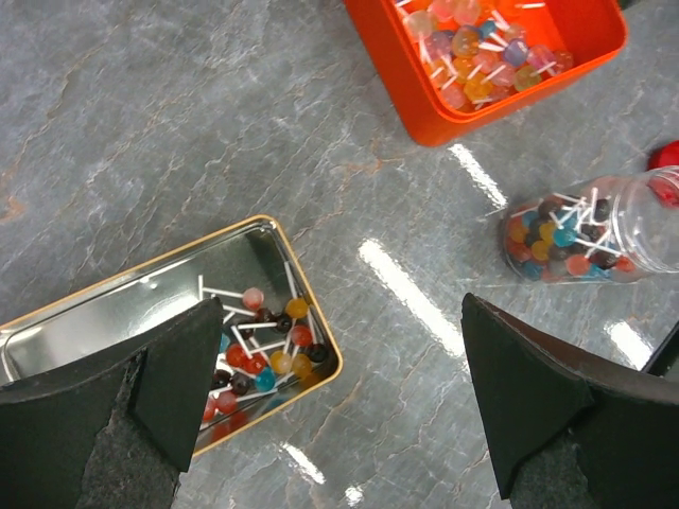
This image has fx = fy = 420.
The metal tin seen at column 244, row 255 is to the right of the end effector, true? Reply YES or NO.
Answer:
NO
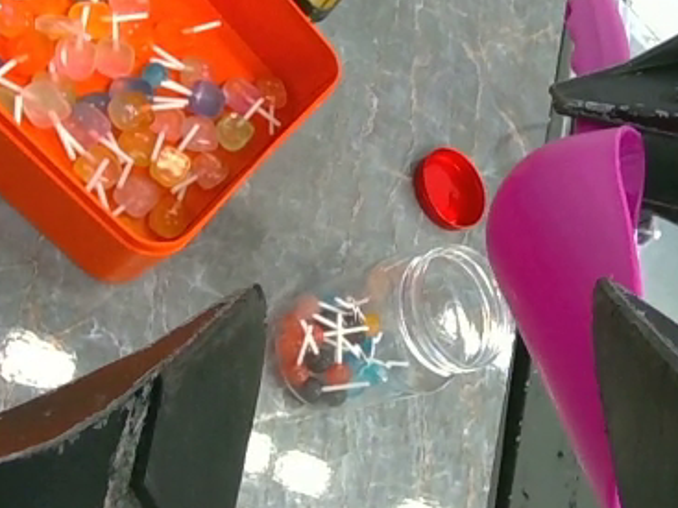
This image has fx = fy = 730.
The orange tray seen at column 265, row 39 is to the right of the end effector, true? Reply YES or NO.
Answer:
NO
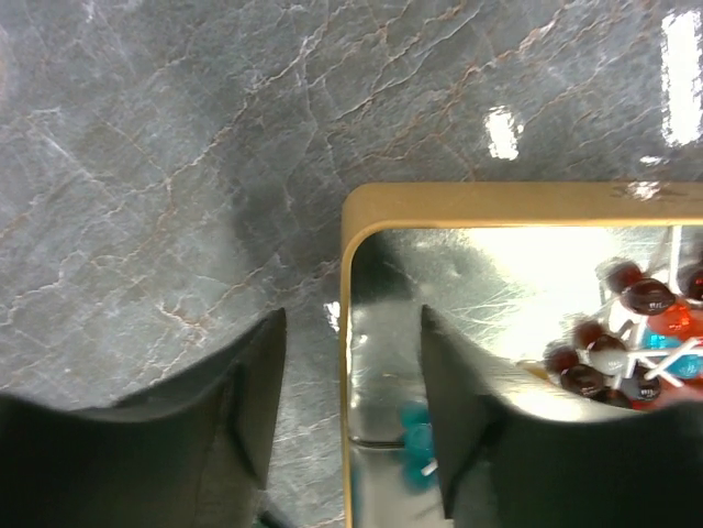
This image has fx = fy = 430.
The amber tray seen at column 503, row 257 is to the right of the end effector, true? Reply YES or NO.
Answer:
YES
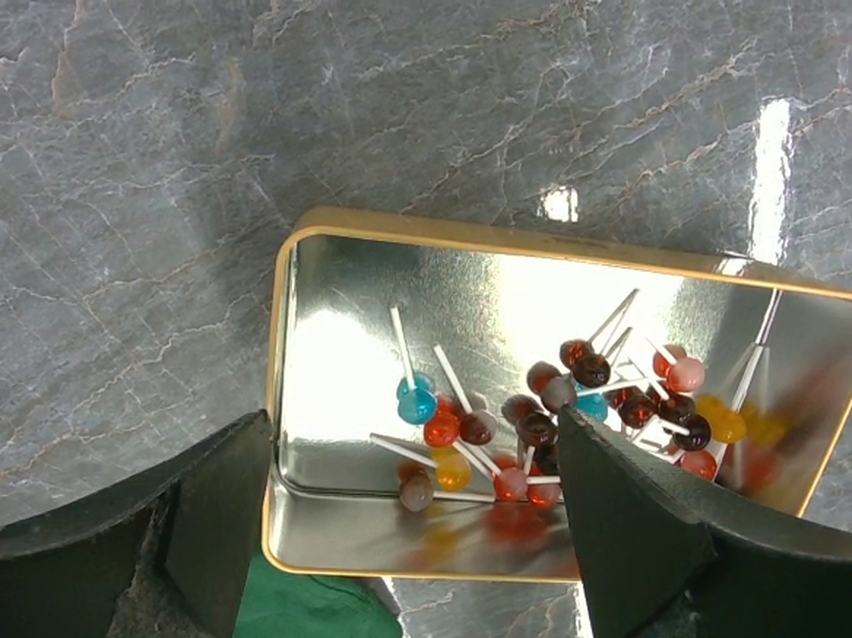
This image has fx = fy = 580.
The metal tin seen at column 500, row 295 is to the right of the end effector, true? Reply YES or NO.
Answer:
YES
